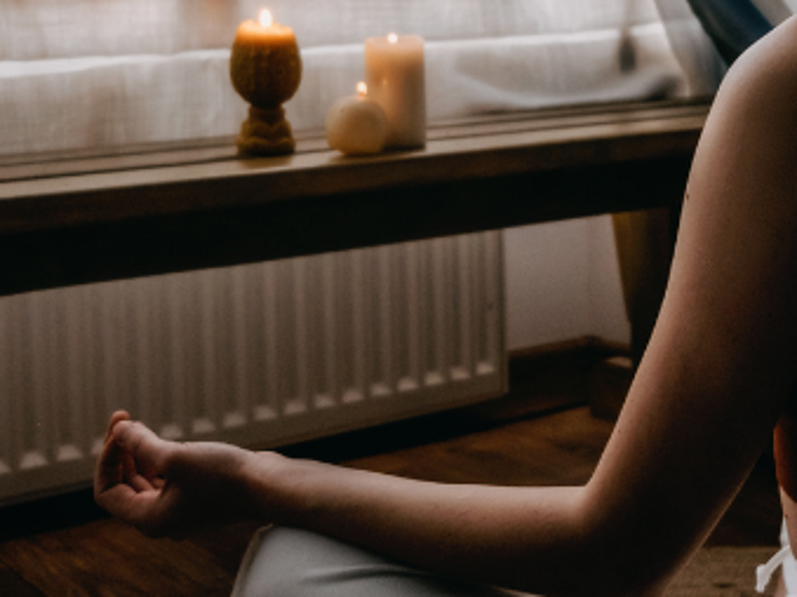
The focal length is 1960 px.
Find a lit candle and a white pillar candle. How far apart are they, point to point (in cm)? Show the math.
Lit candle: at (264, 83), depth: about 176.2 cm
White pillar candle: at (398, 85), depth: about 181.6 cm
Difference in the image plane: about 11.5 cm
Depth difference = 181.6 - 176.2 = 5.4 cm
Total distance = sqrt(difference in the image plane^2 + depth difference^2) = sqrt(11.5^2 + 5.4^2) = 12.7 cm
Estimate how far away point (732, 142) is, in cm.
99.0
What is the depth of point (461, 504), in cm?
105.8
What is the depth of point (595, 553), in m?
1.026
